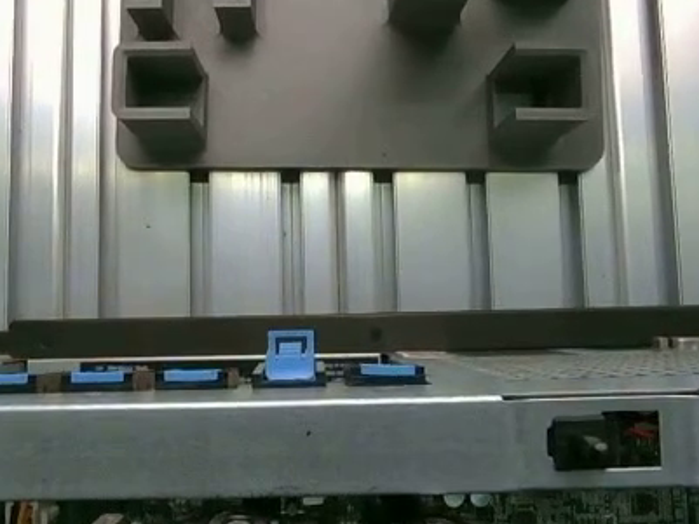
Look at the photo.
(1) Depth estimate for the surface at (563, 103), please.
Solution: Approximately 0.292 m.
(2) Depth estimate for the surface at (631, 91), please.
Solution: Approximately 0.316 m.
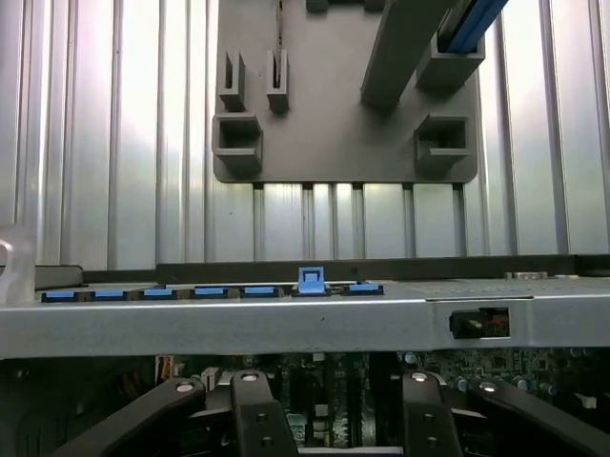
(3) Depth estimate for the surface at (351, 165), please.
Solution: Approximately 0.307 m.
(4) Depth estimate for the surface at (434, 31), please.
Solution: Approximately 0.211 m.
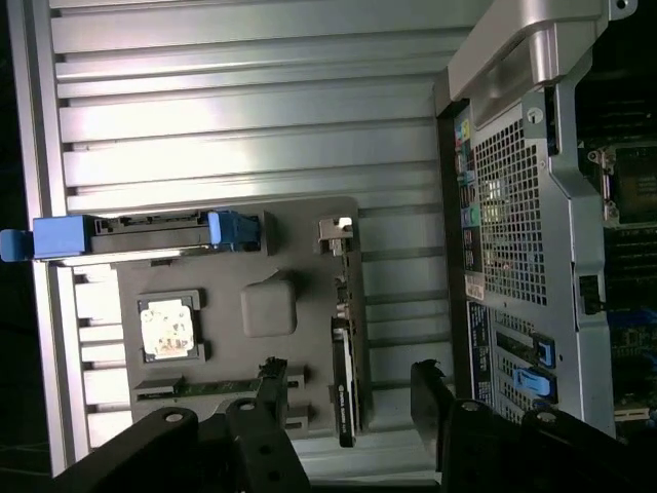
(5) Depth estimate for the surface at (263, 36), please.
Solution: Approximately 0.364 m.
(6) Depth estimate for the surface at (597, 230), please.
Solution: Approximately 0.201 m.
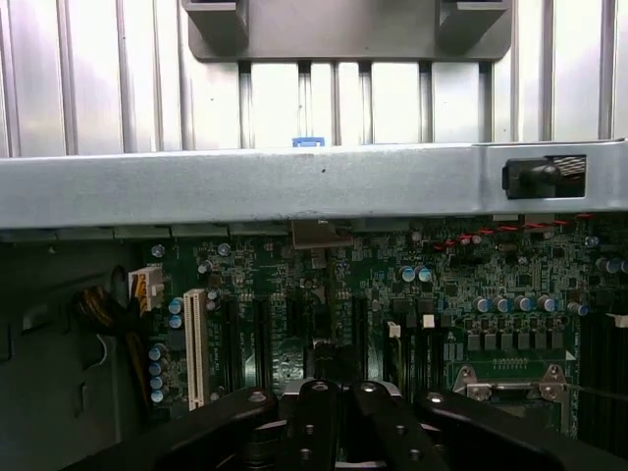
(7) Depth estimate for the surface at (275, 218), please.
Solution: Approximately 0.093 m.
(8) Depth estimate for the surface at (137, 116), please.
Solution: Approximately 0.265 m.
